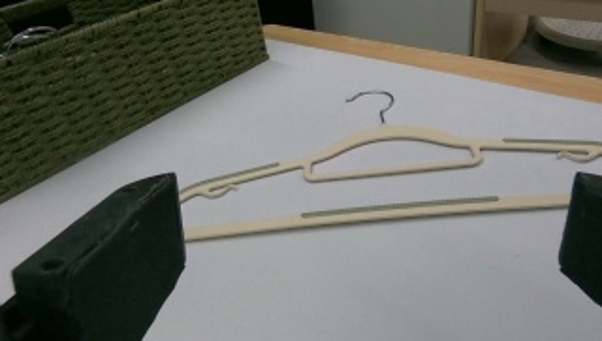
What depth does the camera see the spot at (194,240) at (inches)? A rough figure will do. 13 in
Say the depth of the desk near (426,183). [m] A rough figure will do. 0.33 m
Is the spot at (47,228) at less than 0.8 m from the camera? yes
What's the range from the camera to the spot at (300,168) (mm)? 374 mm
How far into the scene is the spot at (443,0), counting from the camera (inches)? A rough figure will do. 57 in
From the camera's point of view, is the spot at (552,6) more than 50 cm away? yes
